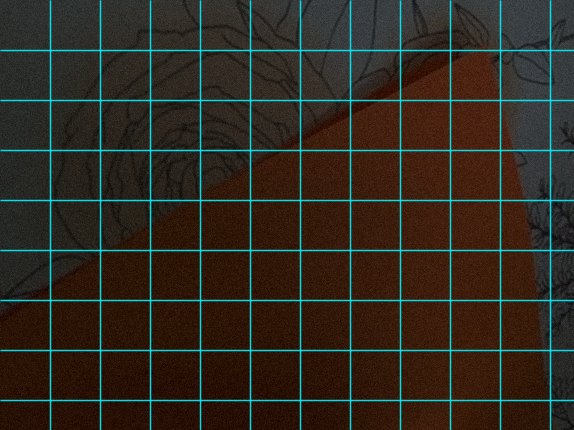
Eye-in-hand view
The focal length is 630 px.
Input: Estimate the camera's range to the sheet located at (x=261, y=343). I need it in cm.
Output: 8.7 centimeters
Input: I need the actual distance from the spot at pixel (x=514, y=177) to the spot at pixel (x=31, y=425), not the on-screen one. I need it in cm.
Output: 8.7 centimeters
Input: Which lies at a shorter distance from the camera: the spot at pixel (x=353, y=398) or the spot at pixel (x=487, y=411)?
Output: the spot at pixel (x=353, y=398)
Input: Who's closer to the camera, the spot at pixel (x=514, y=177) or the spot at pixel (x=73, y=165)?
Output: the spot at pixel (x=73, y=165)
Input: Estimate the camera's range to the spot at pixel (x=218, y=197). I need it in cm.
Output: 8.2 centimeters
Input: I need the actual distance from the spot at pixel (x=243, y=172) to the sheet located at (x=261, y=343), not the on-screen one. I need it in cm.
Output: 2.4 centimeters
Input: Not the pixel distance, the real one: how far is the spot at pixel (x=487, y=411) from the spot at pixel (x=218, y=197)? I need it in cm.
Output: 7.1 centimeters
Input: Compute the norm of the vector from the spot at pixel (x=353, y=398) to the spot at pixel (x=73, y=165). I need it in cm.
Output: 5.5 centimeters
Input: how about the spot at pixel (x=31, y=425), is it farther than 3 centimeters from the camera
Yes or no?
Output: yes
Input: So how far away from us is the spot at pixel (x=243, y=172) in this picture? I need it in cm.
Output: 8.4 centimeters
